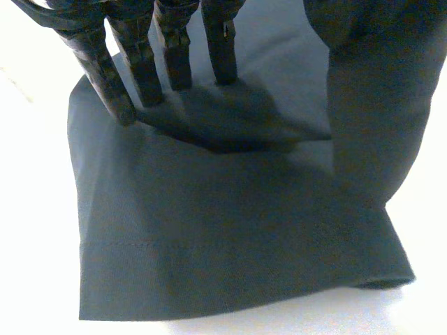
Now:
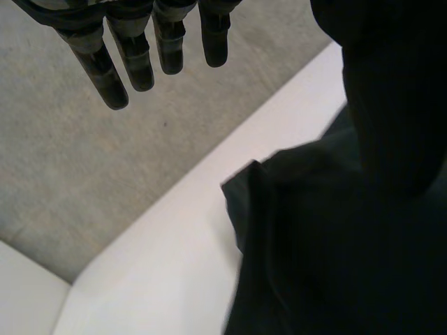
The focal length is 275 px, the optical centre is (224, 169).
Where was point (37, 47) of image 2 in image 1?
out of view
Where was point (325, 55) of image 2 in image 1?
out of view
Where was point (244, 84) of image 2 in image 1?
out of view
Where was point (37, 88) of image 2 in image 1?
out of view
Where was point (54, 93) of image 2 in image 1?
out of view
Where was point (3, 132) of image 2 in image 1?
out of view
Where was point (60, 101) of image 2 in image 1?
out of view
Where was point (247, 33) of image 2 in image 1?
out of view
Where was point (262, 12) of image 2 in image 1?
out of view
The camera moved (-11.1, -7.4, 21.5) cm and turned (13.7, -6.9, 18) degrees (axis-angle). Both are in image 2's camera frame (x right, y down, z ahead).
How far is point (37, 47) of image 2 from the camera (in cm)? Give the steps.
Same point in image 1: out of view, so can't triangulate
Estimated depth ≈ 43.6 cm
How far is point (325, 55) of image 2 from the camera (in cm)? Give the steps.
Same point in image 1: out of view, so can't triangulate
Estimated depth ≈ 52.8 cm
